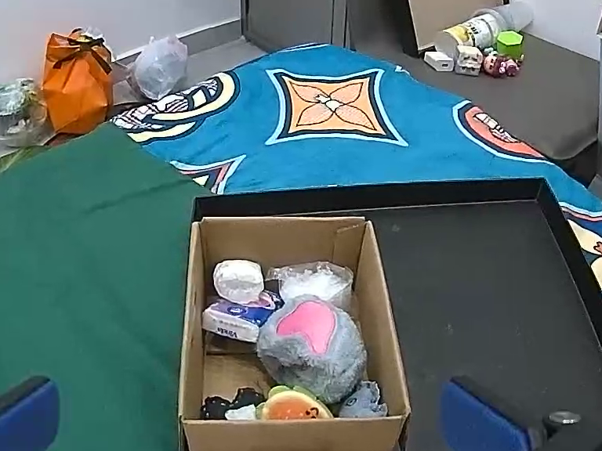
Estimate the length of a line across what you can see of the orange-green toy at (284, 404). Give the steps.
True size ~ 4.0 cm
Edge pixels: (262, 404), (322, 404)
Size in the image = 322 - 262 = 60 px
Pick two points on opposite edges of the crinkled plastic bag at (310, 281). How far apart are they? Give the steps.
True size ~ 6.2 cm
Edge pixels: (271, 277), (352, 287)
Size in the image = sqrt((352 - 271)**2 + (287 - 277)**2) = 82 px
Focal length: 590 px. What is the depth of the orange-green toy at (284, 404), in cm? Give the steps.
Depth = focal length * true size / size in the image = 590 * 4.0 / 60 = 39.3 cm
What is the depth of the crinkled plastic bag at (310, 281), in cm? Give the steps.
Depth = focal length * true size / size in the image = 590 * 6.2 / 82 = 44.6 cm
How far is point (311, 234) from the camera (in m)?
0.462
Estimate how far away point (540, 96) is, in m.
0.813
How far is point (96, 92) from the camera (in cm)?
137.5
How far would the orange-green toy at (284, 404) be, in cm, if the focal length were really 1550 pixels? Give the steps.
Depth = focal length * true size / size in the image = 1550 * 4.0 / 60 = 103.3 cm
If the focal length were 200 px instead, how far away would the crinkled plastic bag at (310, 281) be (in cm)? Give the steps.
Depth = focal length * true size / size in the image = 200 * 6.2 / 82 = 15.1 cm
